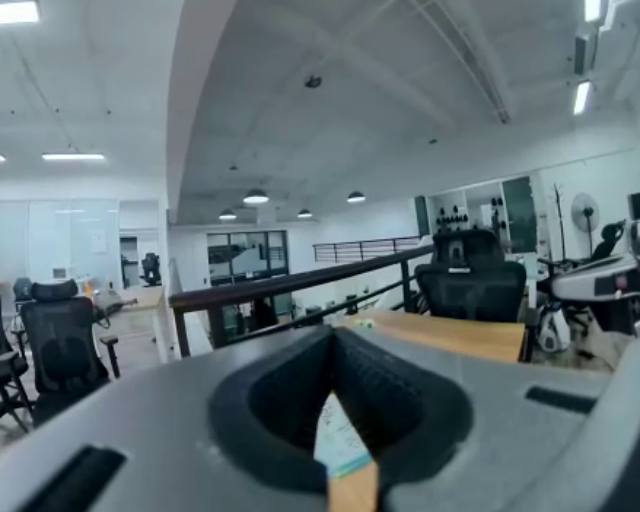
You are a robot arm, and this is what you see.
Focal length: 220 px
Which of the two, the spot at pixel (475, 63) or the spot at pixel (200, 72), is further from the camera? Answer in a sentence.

The spot at pixel (475, 63) is more distant.

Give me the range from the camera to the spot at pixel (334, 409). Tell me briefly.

About 44.8cm.

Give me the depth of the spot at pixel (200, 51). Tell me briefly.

Depth: 74.6cm.

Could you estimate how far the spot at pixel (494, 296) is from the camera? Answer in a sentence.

The camera is 78.3cm from the spot at pixel (494, 296).

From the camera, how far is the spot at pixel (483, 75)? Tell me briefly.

About 217.4cm from the camera.

